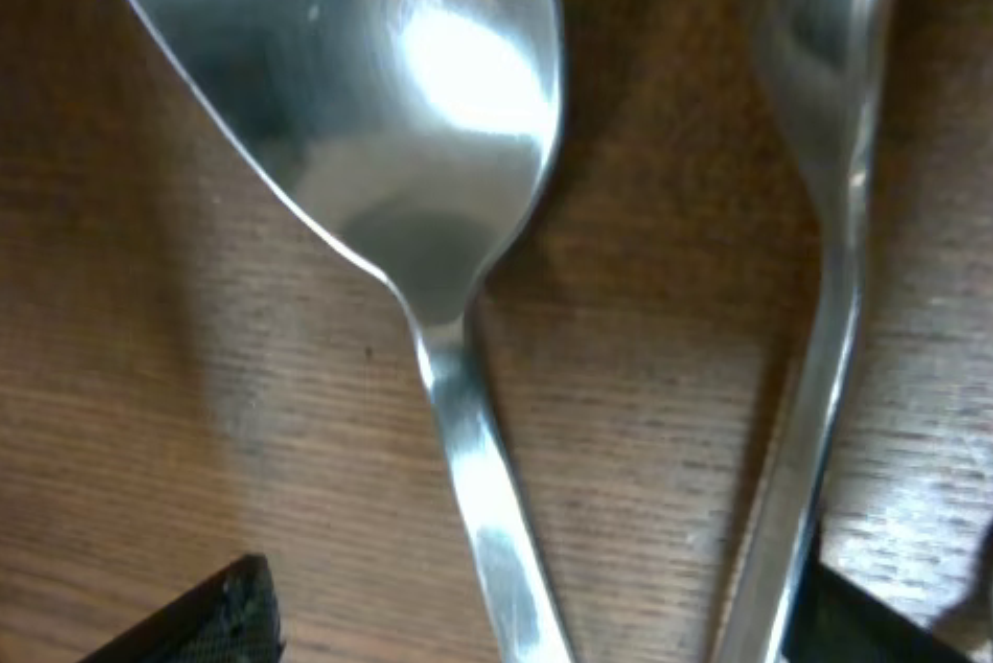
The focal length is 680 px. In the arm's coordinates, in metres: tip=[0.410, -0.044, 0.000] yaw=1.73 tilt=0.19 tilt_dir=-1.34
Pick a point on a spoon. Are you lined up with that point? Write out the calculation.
Spoon: at (375, 76)
Going straight down, the gripper lands at: (534, 549)
Gap right in the picture ≈ -0.017 m
Gap up in the picture ≈ 0.067 m
Picture right, in the arm's axes = (cos(yaw), sin(yaw)) = (cos(1.73), sin(1.73)) = (-0.159, 0.987)
Picture up, in the arm's axes = (-sin(yaw), cos(yaw)) = (-0.987, -0.159)
Move = gap right * picture right + gap up * picture up = -0.017 * (-0.159, 0.987) + 0.067 * (-0.987, -0.159) = (-0.063, -0.027) m
New position = tip + move = (0.410, -0.044) + (-0.063, -0.027) = (0.347, -0.071) m
Length of the move = sqrt((-0.063)^2 + (-0.027)^2) = 0.069 m
Lined up (within 0.02 m)? 0.069 >= 0.02, so no
